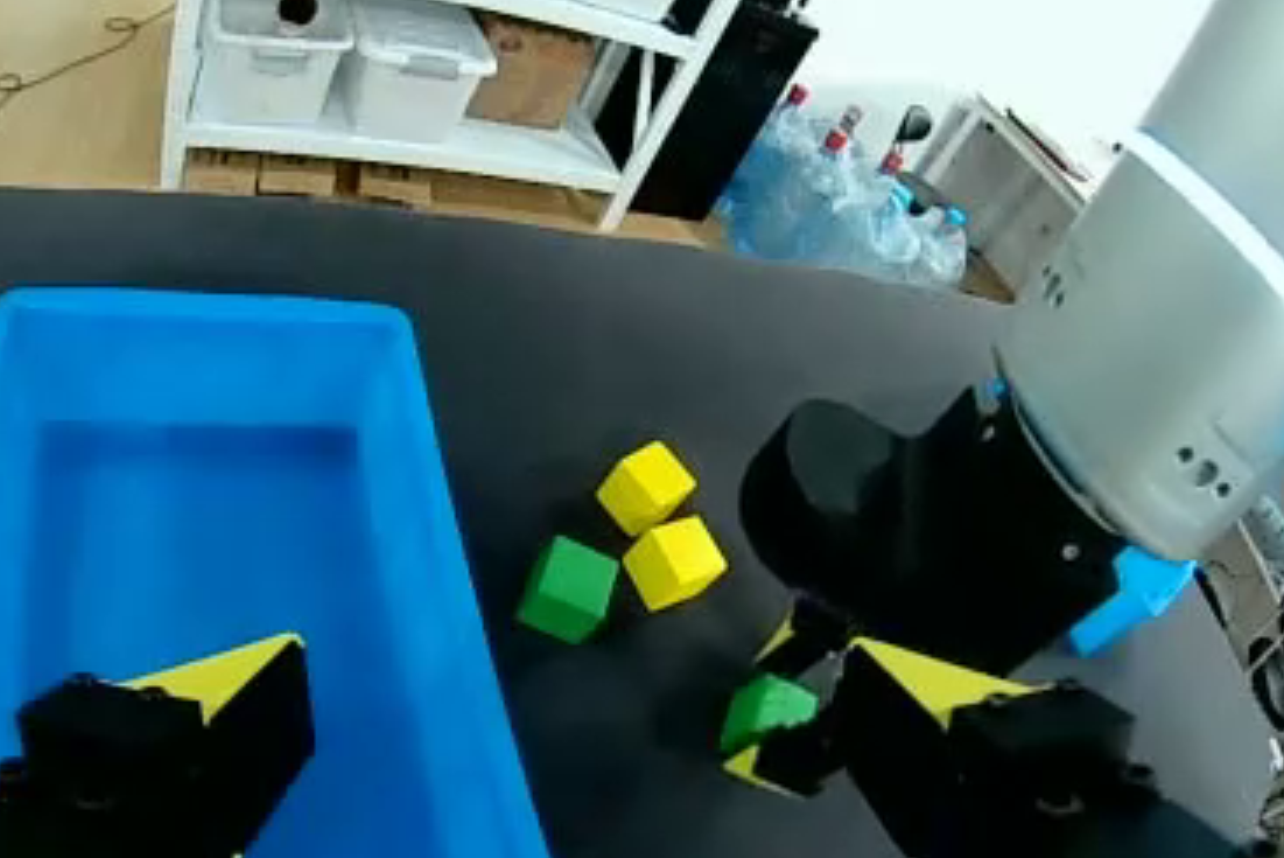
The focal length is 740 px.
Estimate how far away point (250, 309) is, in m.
0.265
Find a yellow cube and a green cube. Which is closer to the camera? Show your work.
Yellow cube: at (652, 485), depth ≈ 34.4 cm
Green cube: at (575, 583), depth ≈ 29.2 cm
Compare the depths: 29.2 < 34.4
Closer to the camera: green cube
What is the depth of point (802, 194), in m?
1.859
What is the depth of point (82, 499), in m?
0.247
